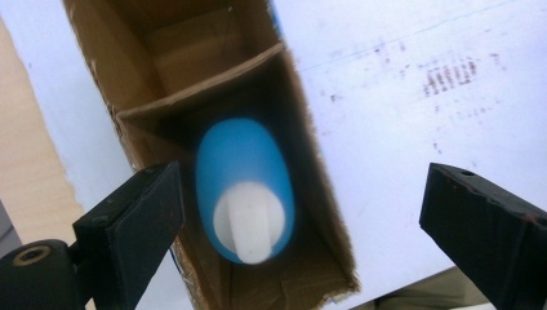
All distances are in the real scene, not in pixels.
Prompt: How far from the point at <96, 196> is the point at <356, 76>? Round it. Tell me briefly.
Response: About 33 centimetres.

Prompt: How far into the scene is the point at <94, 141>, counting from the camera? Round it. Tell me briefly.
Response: I'd say 31 centimetres.

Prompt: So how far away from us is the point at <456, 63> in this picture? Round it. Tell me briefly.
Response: It's roughly 34 centimetres from the lens.

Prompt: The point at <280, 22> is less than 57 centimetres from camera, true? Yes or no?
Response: Yes

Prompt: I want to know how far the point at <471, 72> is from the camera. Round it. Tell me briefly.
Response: The point at <471, 72> sits about 34 centimetres away.

